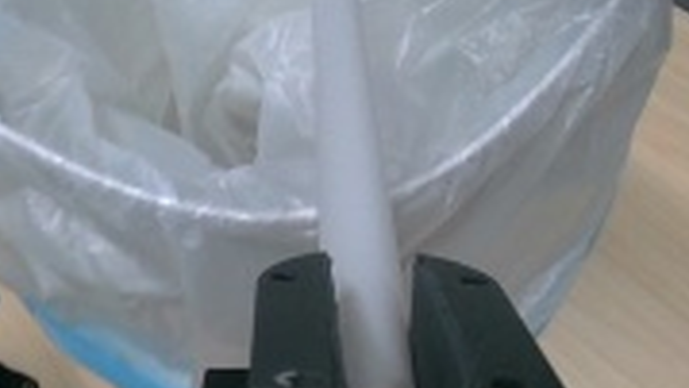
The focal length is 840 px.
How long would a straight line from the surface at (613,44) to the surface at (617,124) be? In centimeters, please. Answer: 3.2 centimeters or so.
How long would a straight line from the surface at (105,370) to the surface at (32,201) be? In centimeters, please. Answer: 8.0 centimeters or so.
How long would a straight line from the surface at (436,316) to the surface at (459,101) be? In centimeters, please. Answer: 14.3 centimeters or so.
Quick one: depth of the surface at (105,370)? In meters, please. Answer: Depth: 0.254 meters.
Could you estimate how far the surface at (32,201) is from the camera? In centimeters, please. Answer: I'd estimate 19.5 centimeters.
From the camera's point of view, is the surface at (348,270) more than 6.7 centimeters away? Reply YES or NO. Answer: YES
